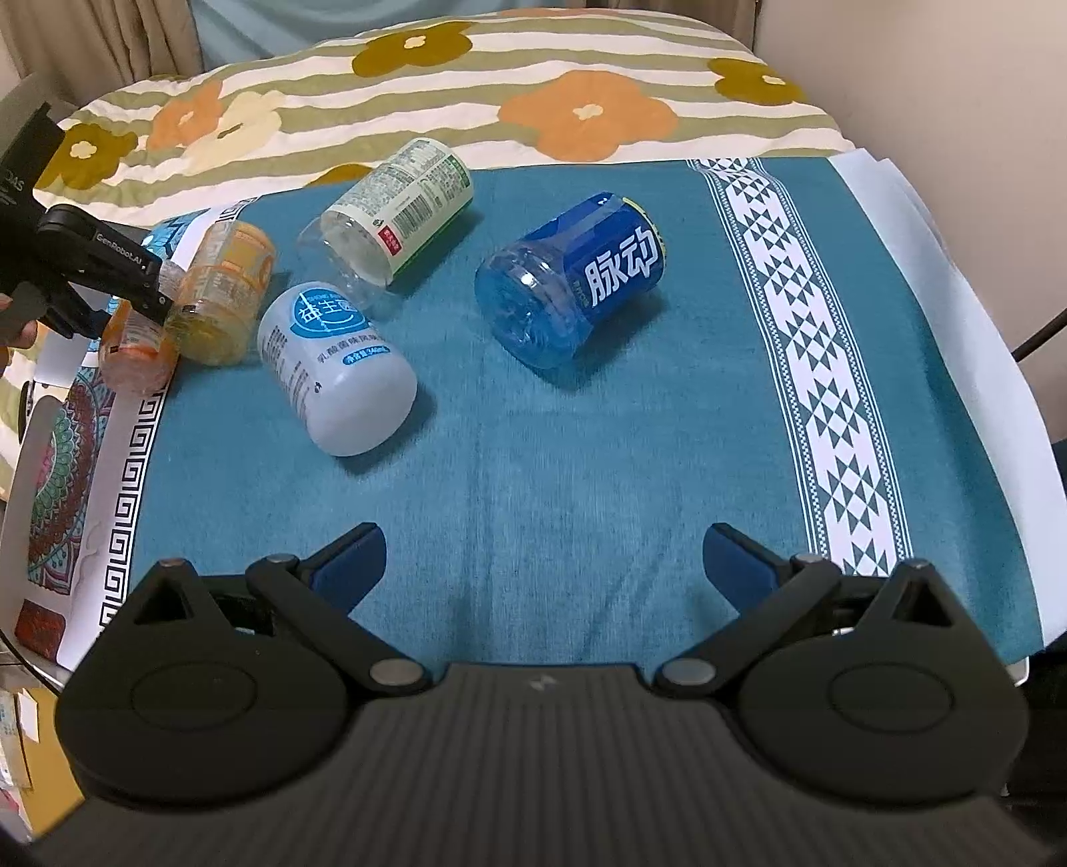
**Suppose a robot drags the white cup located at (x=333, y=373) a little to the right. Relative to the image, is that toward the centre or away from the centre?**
toward the centre

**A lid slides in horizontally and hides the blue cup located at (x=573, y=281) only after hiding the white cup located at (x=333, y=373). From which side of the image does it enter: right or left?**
left

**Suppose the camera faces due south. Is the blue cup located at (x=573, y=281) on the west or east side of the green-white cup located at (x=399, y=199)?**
west

